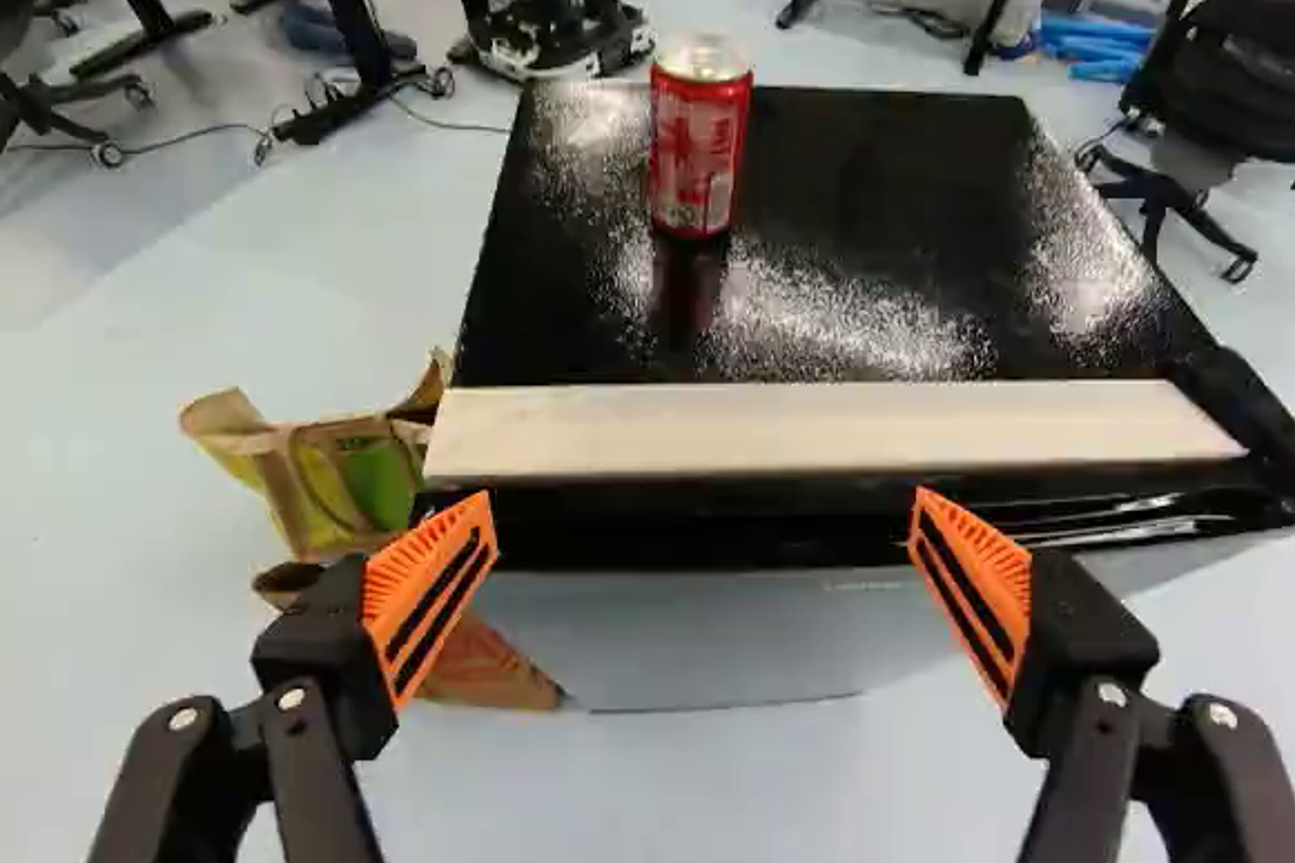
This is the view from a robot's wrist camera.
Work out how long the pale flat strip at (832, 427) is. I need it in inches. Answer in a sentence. The physical length of the pale flat strip at (832, 427) comes to roughly 16.8 in.
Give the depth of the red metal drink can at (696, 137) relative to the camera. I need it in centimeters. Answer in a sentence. The red metal drink can at (696, 137) lies at roughly 31.0 cm from the camera.
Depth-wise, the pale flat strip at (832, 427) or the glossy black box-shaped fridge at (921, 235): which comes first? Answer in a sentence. Of the pale flat strip at (832, 427) and the glossy black box-shaped fridge at (921, 235), nearest the camera position is the pale flat strip.
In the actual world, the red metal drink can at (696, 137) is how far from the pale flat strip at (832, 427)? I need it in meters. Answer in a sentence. The estimated distance from the pale flat strip at (832, 427) to the red metal drink can at (696, 137) is 0.184 m.
